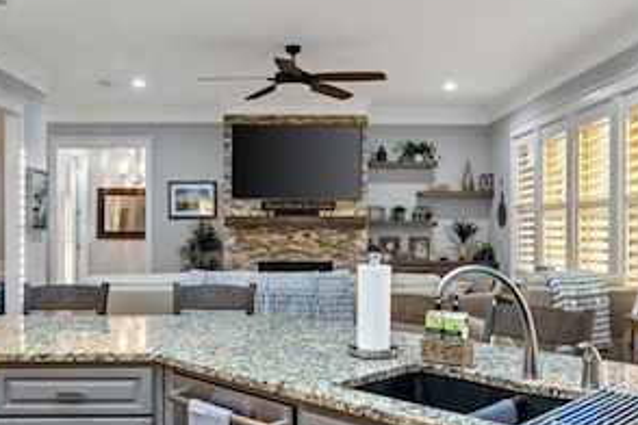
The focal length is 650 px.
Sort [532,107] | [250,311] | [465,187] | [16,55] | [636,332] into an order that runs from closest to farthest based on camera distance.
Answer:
[250,311] → [636,332] → [16,55] → [532,107] → [465,187]

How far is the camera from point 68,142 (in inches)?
321

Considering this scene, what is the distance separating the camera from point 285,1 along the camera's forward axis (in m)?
4.38

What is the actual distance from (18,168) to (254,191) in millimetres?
2600

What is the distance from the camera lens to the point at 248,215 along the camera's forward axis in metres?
7.82

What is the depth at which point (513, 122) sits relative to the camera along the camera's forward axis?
24.6 feet

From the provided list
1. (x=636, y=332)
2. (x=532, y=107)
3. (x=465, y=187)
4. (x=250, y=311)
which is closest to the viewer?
(x=250, y=311)

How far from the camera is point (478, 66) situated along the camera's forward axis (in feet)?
20.3

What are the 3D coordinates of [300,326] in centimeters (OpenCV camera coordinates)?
(-8, 47, 268)

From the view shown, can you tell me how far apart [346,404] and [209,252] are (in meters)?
6.69

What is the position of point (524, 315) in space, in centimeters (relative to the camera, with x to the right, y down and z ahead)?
(54, 27, 171)

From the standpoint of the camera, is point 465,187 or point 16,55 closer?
point 16,55

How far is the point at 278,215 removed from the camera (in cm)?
785

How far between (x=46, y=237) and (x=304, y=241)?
2922 millimetres

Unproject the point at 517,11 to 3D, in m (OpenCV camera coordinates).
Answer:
(1.40, -1.41, 4.60)

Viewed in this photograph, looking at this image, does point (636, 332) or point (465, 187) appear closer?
point (636, 332)

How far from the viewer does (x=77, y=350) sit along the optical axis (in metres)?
2.24

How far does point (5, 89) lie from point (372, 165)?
4255 millimetres

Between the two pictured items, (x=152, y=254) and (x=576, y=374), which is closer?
(x=576, y=374)

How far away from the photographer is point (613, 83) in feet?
16.7

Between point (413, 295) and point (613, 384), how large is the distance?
262cm

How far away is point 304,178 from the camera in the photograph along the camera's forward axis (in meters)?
7.72

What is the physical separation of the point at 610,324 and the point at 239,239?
4.51 meters
